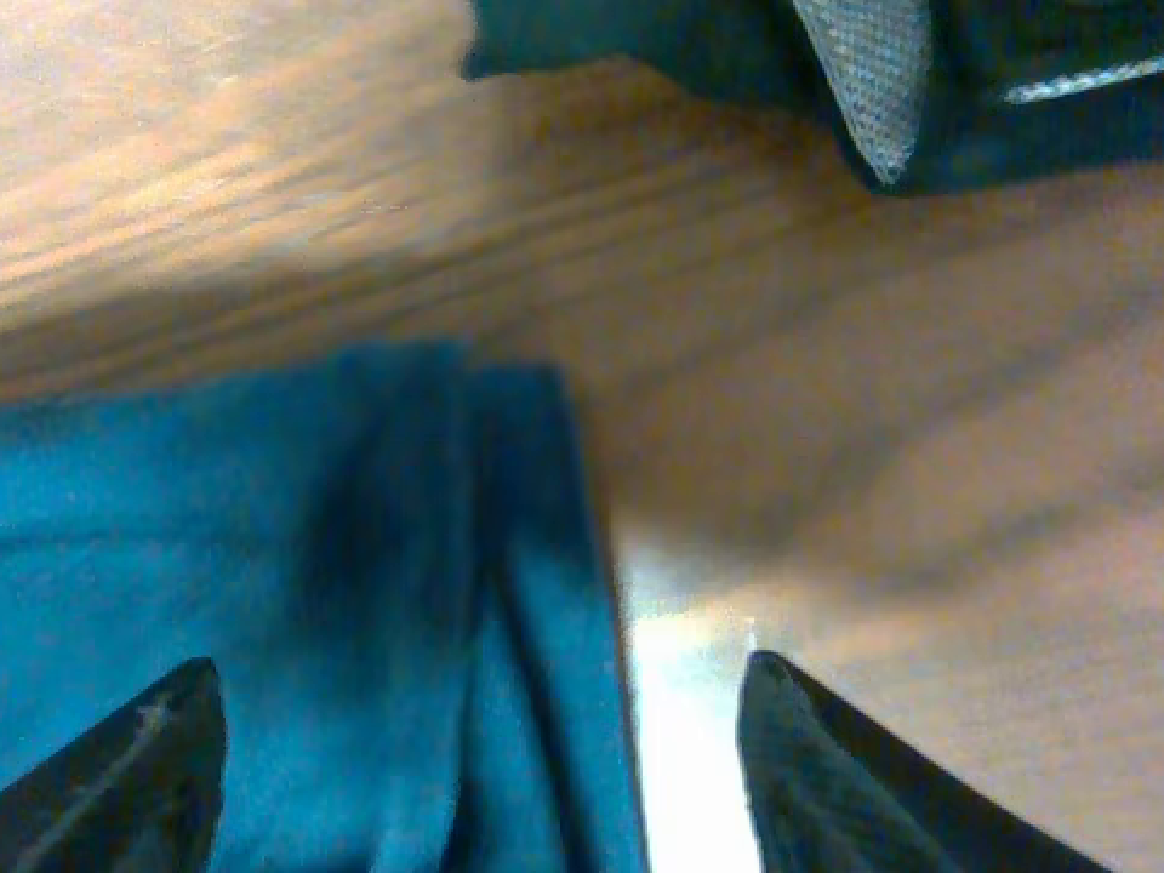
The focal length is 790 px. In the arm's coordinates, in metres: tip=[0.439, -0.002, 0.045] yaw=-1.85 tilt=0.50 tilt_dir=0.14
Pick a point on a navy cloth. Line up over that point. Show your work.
Navy cloth: pixel (314, 522)
Spot straight below the gripper: (533, 631)
Error right in the picture ≈ -0.042 m
Error up in the picture ≈ 0.018 m
Picture right, in the arm's axes = (cos(yaw), sin(yaw)) = (cos(-1.85), sin(-1.85)) = (-0.276, -0.961)
Picture up, in the arm's axes = (-sin(yaw), cos(yaw)) = (0.961, -0.276)
Move = error right · picture right + error up · picture up = -0.042 · (-0.276, -0.961) + 0.018 · (0.961, -0.276) = (0.029, 0.035) m
New position = tip + move = (0.439, -0.002) + (0.029, 0.035) = (0.468, 0.033) m
Distance to move = √(0.029² + 0.035²) = 0.045 m
Lined up to begin with (within 0.02 m)? 0.045 ≥ 0.02, so no
